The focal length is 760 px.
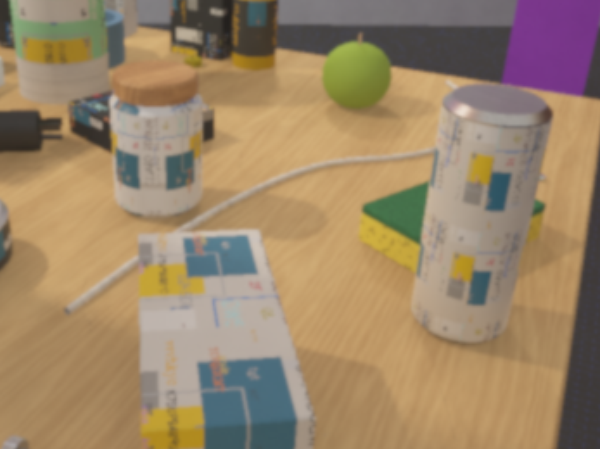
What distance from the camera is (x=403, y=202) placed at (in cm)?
51.0

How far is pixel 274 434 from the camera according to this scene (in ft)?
0.891

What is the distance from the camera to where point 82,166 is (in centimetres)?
59.2

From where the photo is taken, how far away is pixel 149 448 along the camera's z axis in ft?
0.865

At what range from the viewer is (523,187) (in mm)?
378

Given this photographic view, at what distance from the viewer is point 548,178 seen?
624mm

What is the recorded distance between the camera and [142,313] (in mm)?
317
